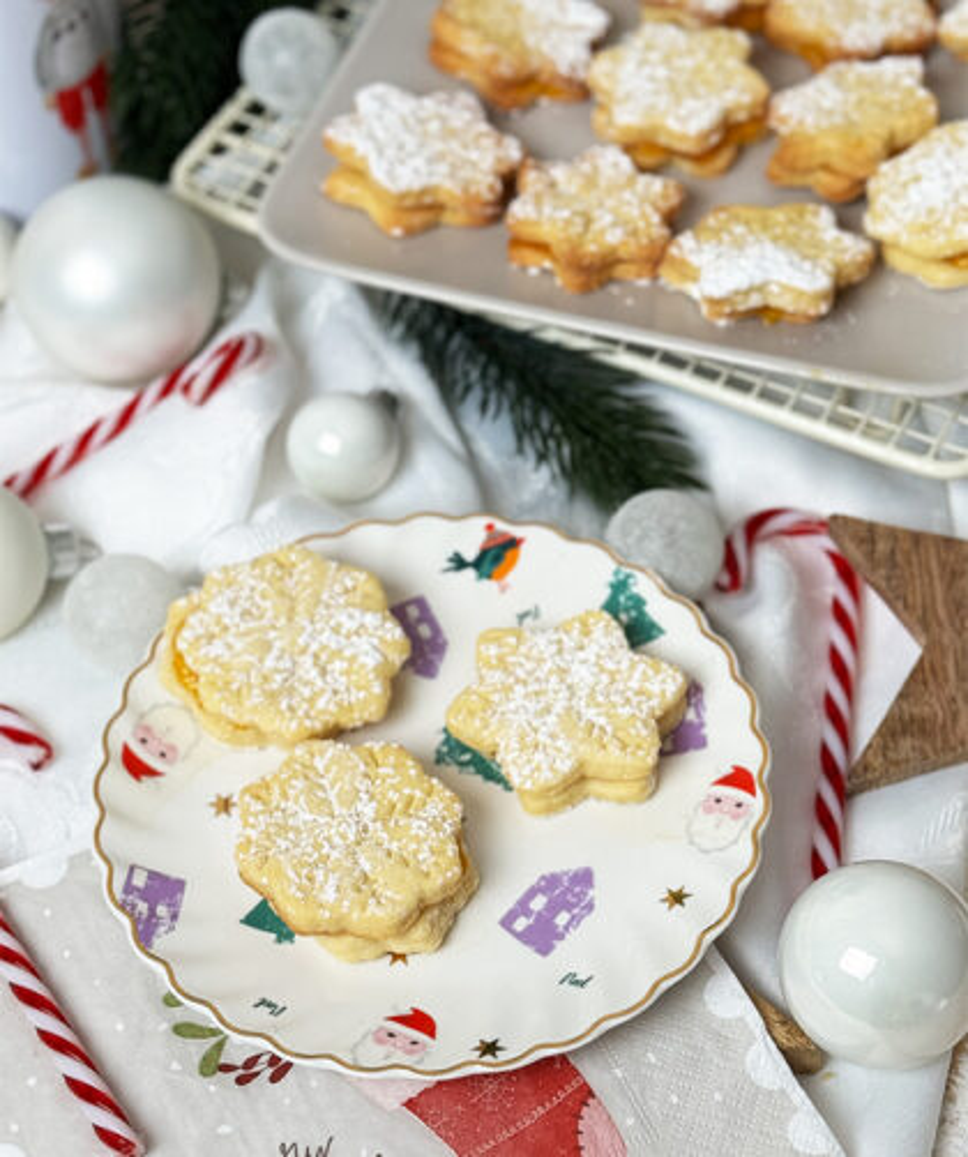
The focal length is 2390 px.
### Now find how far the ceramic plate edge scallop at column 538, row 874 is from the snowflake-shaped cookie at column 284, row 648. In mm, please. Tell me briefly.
They're about 107mm apart.

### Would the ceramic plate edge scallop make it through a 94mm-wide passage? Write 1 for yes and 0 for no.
0

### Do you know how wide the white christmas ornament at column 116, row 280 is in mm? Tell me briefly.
roughly 72mm

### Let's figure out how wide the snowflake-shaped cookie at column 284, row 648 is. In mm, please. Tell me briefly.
About 75mm.

